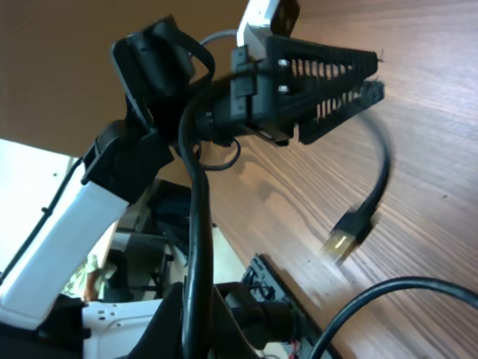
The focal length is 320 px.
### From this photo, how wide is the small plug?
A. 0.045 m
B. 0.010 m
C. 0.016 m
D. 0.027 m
A

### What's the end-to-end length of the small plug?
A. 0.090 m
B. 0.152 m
A

